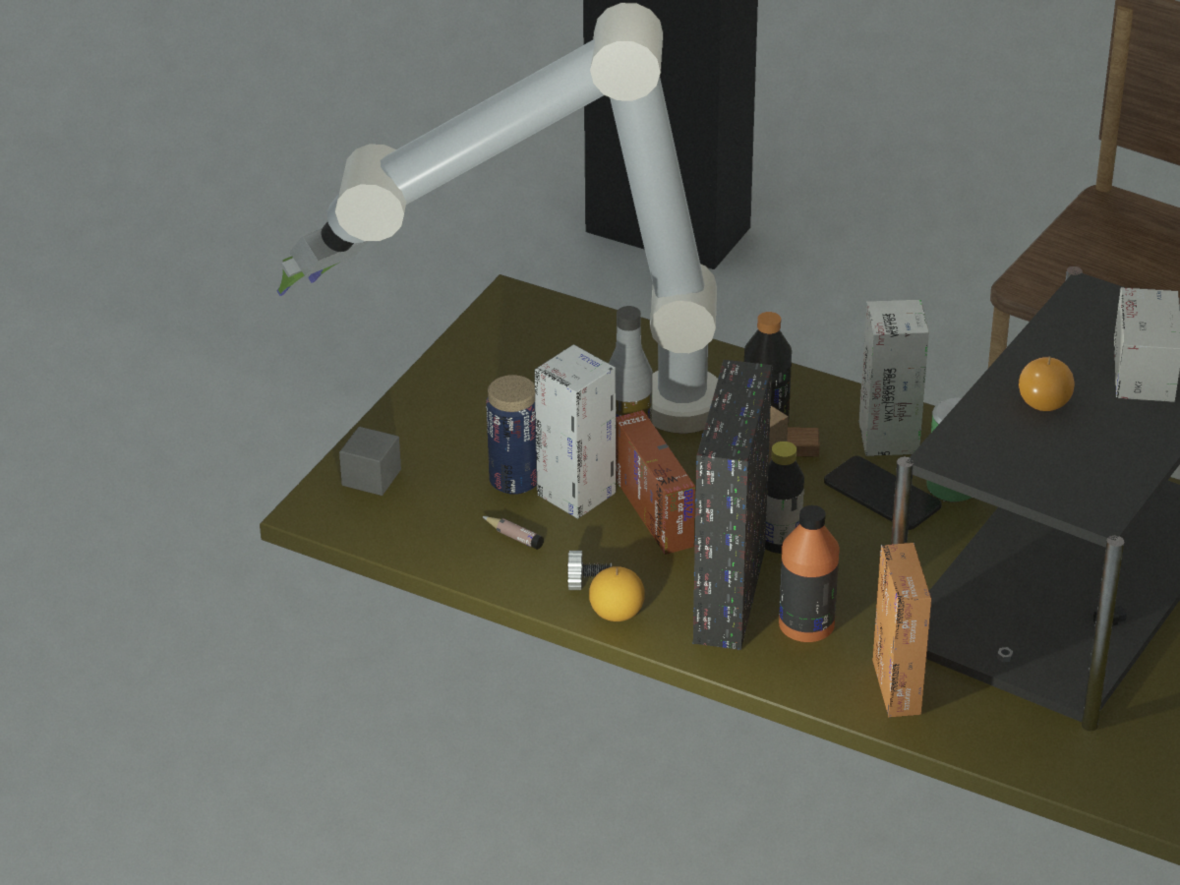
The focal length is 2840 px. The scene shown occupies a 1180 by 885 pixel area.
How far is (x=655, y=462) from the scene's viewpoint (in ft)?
11.46

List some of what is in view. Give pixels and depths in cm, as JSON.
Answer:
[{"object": "bottle", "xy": [783, 496], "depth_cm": 345.3}]

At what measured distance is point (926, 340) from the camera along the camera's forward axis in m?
3.55

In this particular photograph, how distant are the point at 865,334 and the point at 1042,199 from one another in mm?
2281

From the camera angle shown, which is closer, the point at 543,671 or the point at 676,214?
the point at 676,214

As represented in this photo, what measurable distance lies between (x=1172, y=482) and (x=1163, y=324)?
37.2 cm

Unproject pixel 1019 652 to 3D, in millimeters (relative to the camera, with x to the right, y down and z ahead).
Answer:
(505, 247, 3345)

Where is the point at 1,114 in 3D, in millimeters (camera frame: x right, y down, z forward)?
(-1260, -702, 6081)

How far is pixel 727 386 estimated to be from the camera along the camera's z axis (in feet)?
10.84

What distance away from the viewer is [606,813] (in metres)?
4.45

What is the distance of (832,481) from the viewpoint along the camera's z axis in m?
3.61

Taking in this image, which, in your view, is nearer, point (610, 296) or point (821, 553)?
point (821, 553)

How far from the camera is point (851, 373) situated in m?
5.34

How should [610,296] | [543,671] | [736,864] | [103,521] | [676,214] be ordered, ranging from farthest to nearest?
[610,296] > [103,521] > [543,671] > [736,864] > [676,214]

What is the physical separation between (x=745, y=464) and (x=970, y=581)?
40.5 cm

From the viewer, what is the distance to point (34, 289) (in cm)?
557.1

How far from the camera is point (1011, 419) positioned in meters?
3.27

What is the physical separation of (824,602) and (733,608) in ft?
0.36
